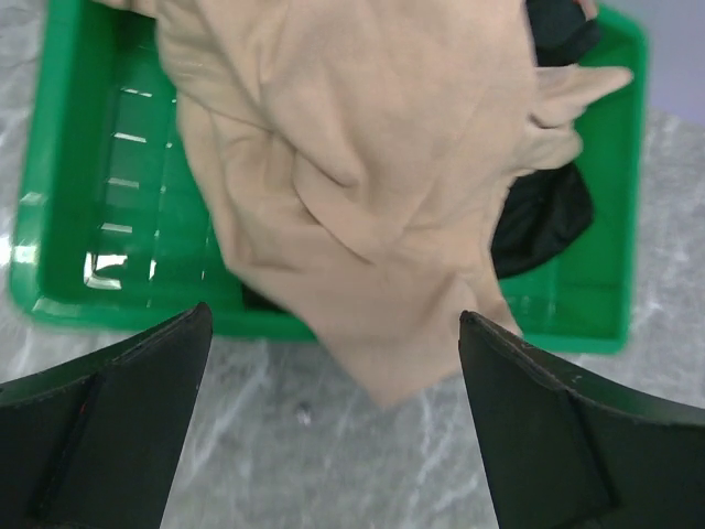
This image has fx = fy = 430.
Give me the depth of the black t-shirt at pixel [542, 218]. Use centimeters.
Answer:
~33.3 centimeters
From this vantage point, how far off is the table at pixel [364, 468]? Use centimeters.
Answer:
~29.3 centimeters
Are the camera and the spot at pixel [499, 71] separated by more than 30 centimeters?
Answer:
no
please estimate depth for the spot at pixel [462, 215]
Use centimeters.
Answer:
~27.4 centimeters
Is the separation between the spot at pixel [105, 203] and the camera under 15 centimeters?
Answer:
no
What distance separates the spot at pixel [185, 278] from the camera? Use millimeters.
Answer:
~245 millimeters
